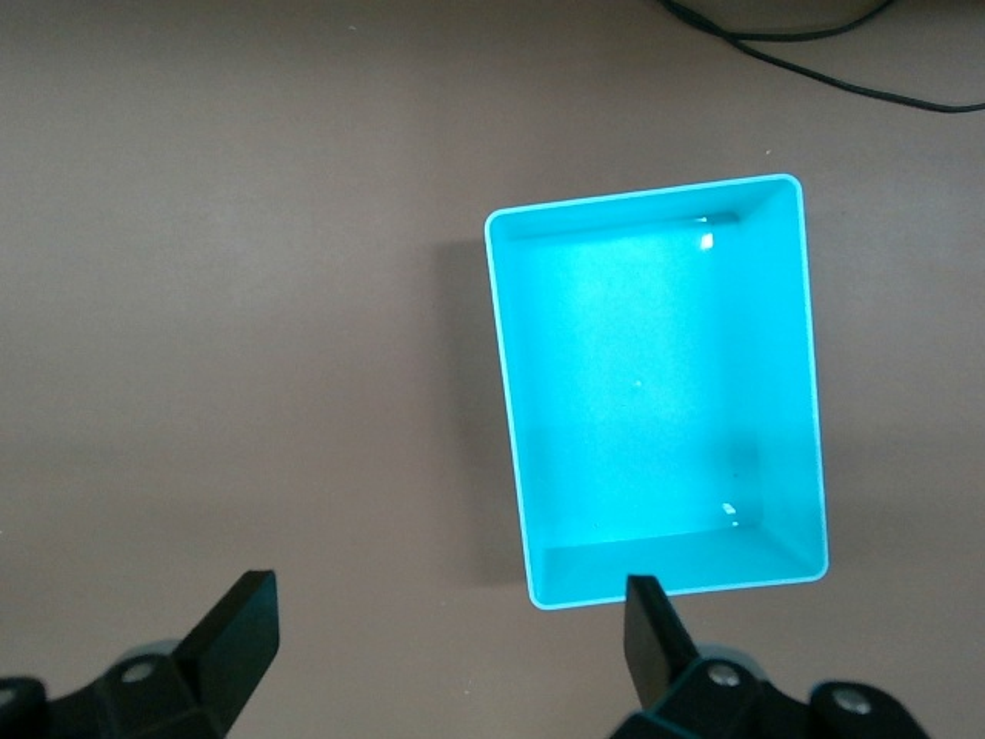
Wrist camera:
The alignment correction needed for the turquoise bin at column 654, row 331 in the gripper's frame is 16.2 cm right and 5.1 cm up.
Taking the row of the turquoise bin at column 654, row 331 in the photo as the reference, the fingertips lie below it.
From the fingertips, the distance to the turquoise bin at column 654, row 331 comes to 43.3 cm.
